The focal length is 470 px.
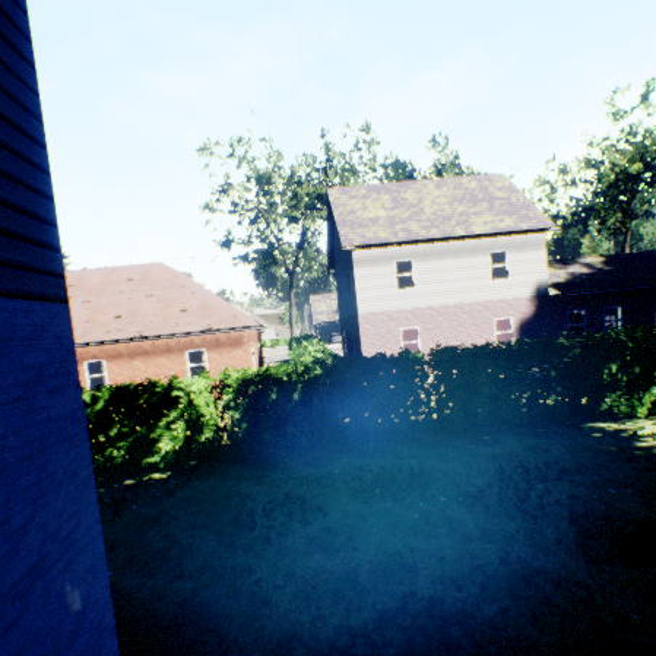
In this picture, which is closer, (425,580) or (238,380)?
(425,580)

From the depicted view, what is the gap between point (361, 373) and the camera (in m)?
11.7

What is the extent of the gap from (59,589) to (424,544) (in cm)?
501

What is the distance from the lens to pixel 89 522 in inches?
119

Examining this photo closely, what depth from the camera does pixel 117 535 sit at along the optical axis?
7.69 m

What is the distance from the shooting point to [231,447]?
11.6m

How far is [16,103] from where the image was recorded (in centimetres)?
285

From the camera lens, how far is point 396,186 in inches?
1150

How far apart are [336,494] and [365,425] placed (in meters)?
3.96

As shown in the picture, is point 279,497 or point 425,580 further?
point 279,497

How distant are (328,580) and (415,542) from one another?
1.46 metres

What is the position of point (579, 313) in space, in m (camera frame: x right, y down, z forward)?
(15.72, -0.84, 29.43)

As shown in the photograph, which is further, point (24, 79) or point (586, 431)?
point (586, 431)

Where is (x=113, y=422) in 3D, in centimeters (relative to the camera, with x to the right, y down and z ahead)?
(-504, 225, 1083)

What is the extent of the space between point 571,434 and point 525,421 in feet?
3.45

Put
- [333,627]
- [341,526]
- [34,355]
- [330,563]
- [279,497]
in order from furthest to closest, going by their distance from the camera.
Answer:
1. [279,497]
2. [341,526]
3. [330,563]
4. [333,627]
5. [34,355]

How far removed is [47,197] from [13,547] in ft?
6.90

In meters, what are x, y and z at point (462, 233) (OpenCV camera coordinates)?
(6.94, -4.84, 24.55)

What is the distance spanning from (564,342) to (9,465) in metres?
11.9

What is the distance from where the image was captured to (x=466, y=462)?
969 centimetres

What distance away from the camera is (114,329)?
23.7m

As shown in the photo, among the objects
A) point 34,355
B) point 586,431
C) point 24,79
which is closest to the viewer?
point 34,355

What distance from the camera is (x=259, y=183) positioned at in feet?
116
